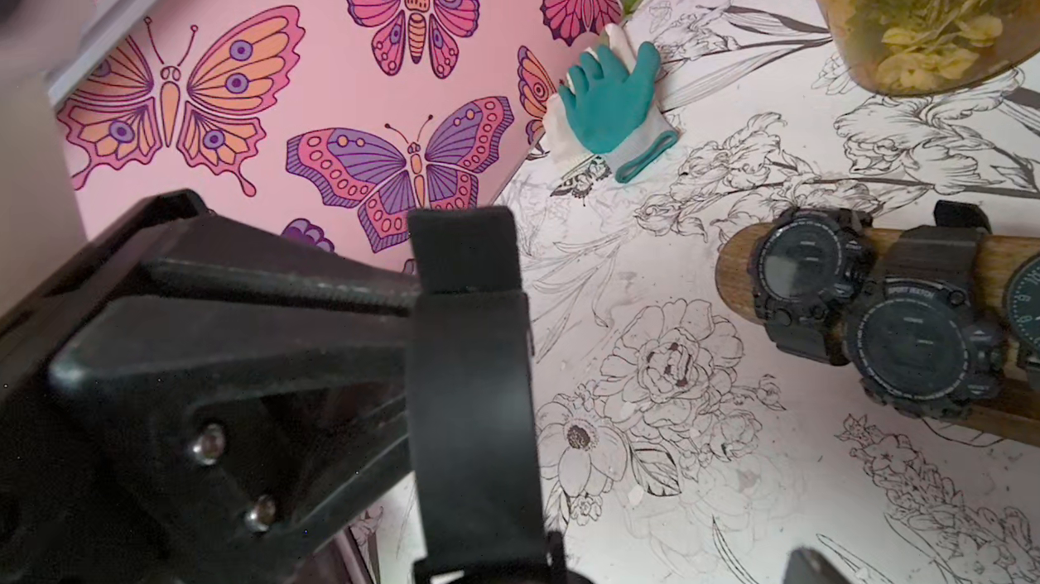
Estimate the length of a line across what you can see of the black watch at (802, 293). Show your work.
Actual span ≈ 6.4 cm
Edges: (788, 352), (824, 209)
Apparent span = √((824 − 788)² + (352 − 209)²) = 147 px
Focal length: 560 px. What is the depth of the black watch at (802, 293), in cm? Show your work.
Depth = focal length × actual span ÷ apparent span = 560 × 6.4 ÷ 147 = 24.4 cm
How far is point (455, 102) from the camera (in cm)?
73.3
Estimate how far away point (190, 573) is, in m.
0.115
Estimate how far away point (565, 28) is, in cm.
80.2
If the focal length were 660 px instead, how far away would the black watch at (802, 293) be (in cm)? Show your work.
Depth = focal length × actual span ÷ apparent span = 660 × 6.4 ÷ 147 = 28.7 cm
